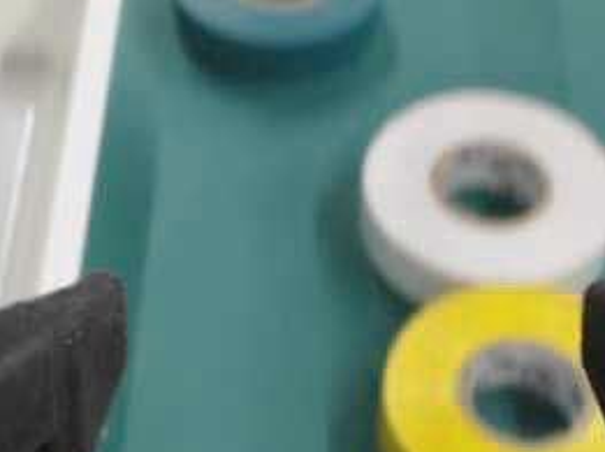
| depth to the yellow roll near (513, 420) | 0.400m |
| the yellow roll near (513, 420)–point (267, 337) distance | 0.072m |
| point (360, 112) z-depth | 0.477m |
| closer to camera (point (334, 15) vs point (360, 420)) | point (360, 420) |
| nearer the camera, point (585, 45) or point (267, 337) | point (267, 337) |
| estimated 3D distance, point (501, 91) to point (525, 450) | 0.154m |
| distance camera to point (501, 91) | 0.488m |
